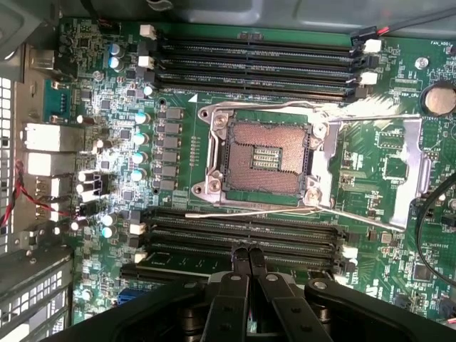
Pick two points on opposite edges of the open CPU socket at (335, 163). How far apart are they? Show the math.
Real size: about 13.1 cm
Endpoints: (208, 148), (428, 175)
Apparent size = sqrt((428 - 208)^2 + (175 - 148)^2) = 222 px
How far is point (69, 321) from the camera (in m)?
0.224
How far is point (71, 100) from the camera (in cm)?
21.0
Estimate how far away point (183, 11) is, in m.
0.189
